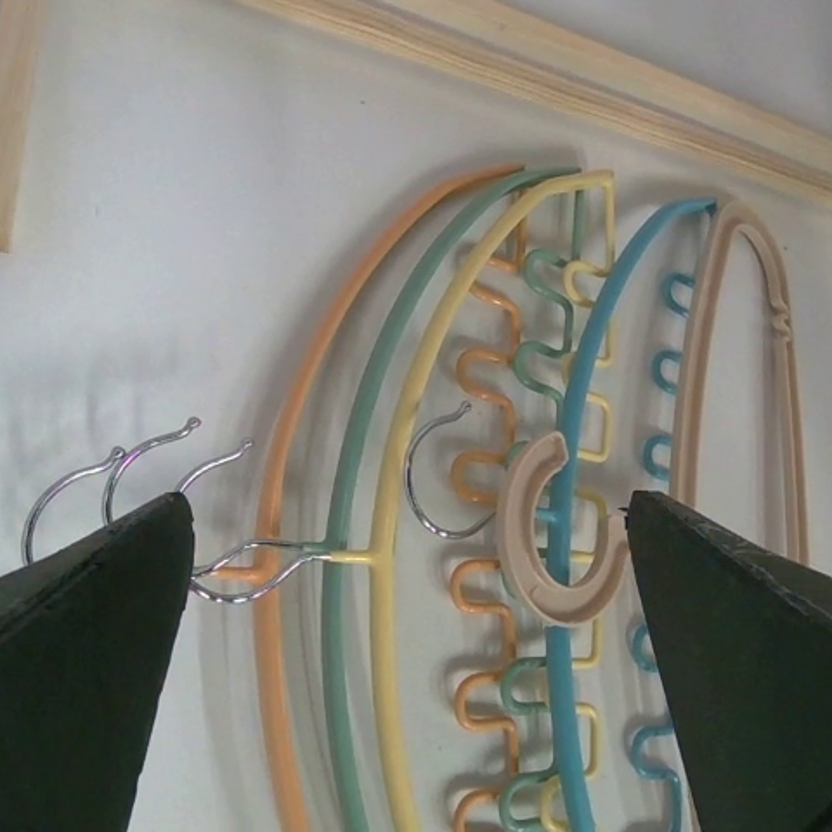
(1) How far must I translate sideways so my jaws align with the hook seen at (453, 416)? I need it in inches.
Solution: 0.7in to the right, roughly.
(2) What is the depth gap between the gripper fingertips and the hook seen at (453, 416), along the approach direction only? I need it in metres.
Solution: Around 0.115m to go.
